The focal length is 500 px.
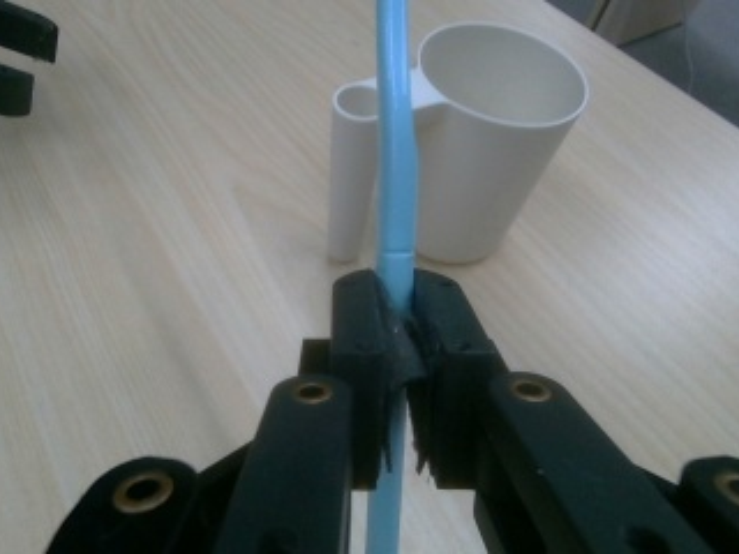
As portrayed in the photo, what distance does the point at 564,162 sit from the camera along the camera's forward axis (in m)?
0.343

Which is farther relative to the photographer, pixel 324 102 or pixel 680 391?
pixel 324 102

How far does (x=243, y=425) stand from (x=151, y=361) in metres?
0.054

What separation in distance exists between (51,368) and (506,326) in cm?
21.7

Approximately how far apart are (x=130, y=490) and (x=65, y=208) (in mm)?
261

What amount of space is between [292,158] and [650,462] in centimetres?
24.9

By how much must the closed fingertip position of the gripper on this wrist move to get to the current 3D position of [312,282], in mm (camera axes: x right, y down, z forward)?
(-33, -3, 149)

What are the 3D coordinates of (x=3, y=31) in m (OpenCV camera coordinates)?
(-0.203, -0.136, 0.266)

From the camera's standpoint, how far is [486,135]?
0.662 ft

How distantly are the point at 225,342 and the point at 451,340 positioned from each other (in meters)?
0.177

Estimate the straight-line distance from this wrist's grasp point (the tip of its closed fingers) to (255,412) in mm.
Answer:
130

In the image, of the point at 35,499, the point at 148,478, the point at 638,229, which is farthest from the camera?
the point at 638,229

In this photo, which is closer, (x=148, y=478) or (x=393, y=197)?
(x=148, y=478)

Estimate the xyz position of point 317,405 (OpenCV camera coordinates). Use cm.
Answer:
(-0.7, 1.7, 6.7)

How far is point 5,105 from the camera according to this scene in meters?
0.234

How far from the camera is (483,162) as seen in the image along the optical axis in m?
0.214

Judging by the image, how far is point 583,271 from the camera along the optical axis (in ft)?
0.948

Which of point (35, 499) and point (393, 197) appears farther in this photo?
point (35, 499)

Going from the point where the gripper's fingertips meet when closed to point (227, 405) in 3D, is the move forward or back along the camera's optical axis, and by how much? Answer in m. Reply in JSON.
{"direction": "forward", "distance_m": 0.106}

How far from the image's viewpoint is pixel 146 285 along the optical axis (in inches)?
9.73

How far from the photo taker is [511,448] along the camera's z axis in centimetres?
6.3

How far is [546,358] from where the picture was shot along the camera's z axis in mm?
253

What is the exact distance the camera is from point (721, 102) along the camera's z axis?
1.994 meters

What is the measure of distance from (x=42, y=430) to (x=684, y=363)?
0.303 metres

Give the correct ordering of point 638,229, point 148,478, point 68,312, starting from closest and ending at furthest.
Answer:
1. point 148,478
2. point 68,312
3. point 638,229

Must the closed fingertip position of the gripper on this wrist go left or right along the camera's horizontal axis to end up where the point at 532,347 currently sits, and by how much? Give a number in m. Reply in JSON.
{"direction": "right", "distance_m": 0.078}

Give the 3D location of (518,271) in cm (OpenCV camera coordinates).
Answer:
(8.2, -0.3, 28.2)
